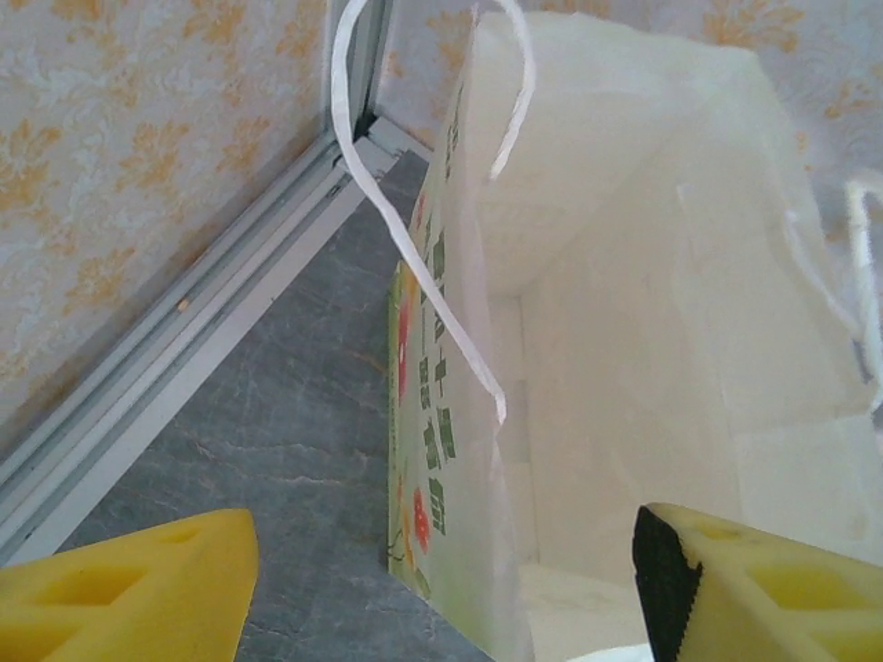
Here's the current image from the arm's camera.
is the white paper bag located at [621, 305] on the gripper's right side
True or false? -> True
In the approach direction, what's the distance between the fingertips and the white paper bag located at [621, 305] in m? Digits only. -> 0.204
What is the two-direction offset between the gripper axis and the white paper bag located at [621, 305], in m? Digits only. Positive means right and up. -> 0.097, -0.043
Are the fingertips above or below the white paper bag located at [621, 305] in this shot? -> Below
